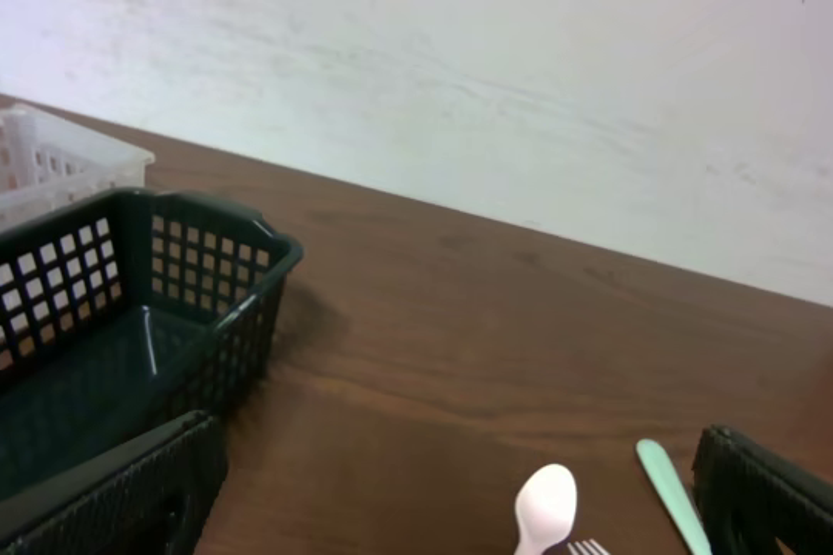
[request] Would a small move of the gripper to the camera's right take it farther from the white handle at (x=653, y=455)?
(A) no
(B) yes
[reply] A
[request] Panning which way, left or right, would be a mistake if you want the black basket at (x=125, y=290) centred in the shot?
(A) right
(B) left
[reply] A
